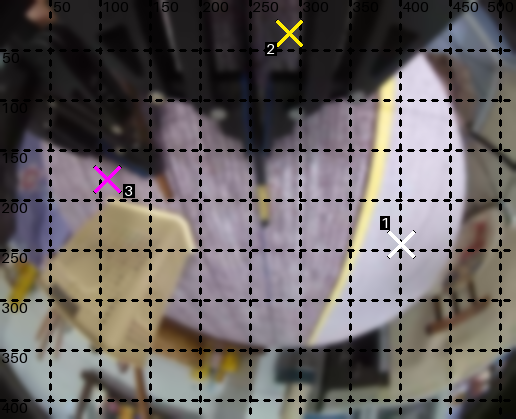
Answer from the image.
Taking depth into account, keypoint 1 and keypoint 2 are 20.4 cm apart.
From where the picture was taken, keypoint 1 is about 15.8 cm away.
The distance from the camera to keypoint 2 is 8.4 cm.
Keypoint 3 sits 19.1 cm from the camera.
